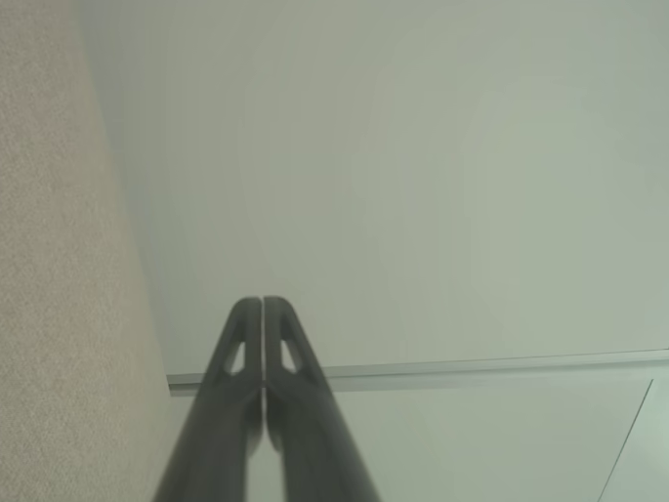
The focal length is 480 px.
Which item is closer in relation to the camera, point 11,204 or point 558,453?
point 11,204

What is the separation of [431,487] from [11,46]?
3.963 ft

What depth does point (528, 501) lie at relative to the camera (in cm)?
122.4

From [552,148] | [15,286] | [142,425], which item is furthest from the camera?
[552,148]

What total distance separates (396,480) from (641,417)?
558 mm

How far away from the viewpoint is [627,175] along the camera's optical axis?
2.657 ft

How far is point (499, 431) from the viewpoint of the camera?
1083 mm

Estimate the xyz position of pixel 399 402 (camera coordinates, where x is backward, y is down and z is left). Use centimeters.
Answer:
(-100.1, 31.5, -13.5)

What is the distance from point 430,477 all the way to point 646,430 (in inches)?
19.46

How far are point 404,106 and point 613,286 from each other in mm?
531

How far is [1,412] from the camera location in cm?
19.5

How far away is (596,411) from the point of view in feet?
3.580

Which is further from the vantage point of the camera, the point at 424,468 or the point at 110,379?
the point at 424,468

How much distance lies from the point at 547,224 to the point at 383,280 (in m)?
0.279

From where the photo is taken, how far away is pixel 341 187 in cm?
74.7

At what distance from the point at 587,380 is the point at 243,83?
35.40 inches

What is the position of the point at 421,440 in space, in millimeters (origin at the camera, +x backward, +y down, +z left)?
(-1067, 420, -191)

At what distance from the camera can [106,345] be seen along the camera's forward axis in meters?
0.326

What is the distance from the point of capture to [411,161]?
2.447ft

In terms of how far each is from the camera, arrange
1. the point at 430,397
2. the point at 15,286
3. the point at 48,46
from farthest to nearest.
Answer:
the point at 430,397, the point at 48,46, the point at 15,286

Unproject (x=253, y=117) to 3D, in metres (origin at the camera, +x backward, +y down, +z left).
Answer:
(-0.675, -0.189, 0.114)

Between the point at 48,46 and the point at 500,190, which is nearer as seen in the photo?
the point at 48,46

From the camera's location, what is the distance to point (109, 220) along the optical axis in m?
0.364
